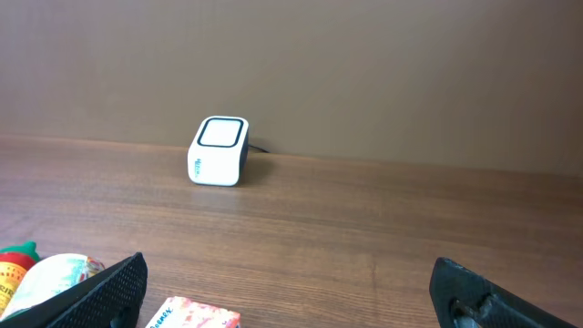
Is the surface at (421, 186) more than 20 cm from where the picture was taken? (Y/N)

Y

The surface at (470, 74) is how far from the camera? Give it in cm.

About 52.8 cm from the camera.

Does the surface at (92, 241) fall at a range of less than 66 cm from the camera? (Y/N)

Y

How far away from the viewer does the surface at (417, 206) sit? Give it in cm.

47.5 cm from the camera.

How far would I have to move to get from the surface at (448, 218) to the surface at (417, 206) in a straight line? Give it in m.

0.047 m

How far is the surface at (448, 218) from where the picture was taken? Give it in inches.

Its depth is about 17.7 in.

